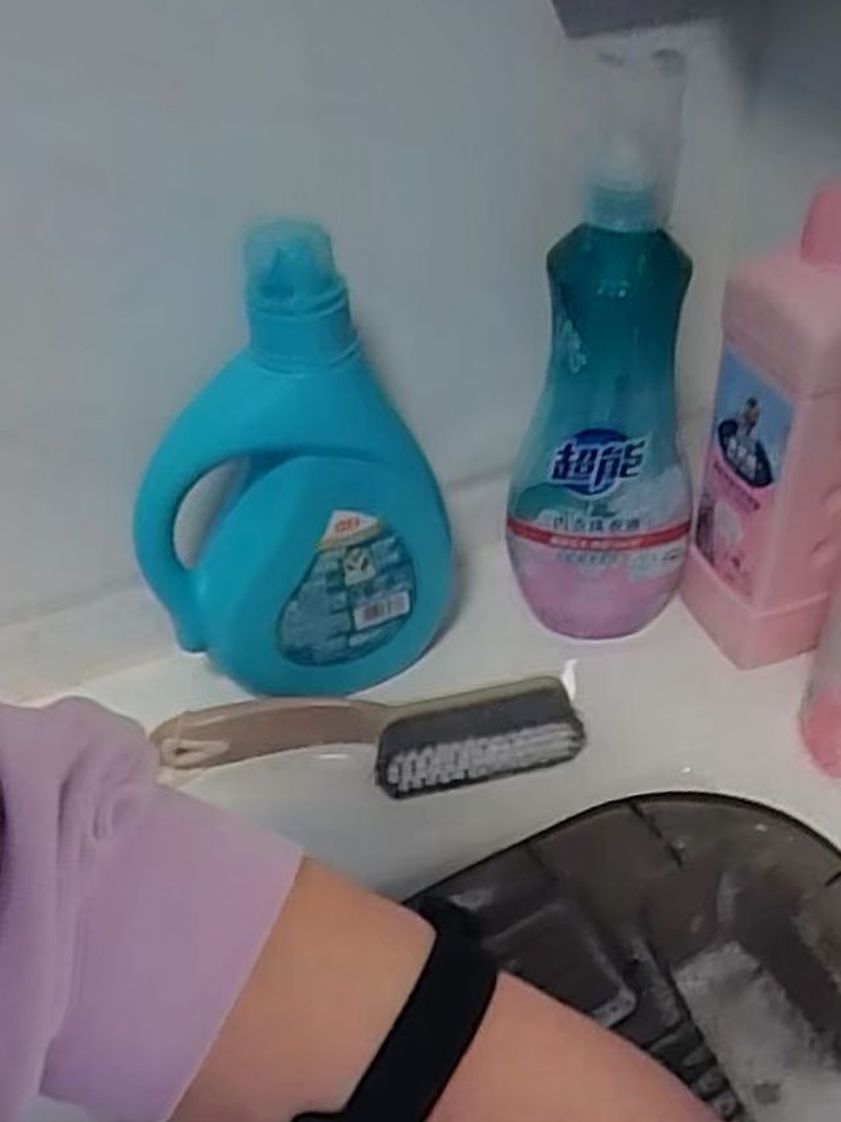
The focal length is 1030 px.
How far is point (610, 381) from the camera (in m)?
0.487
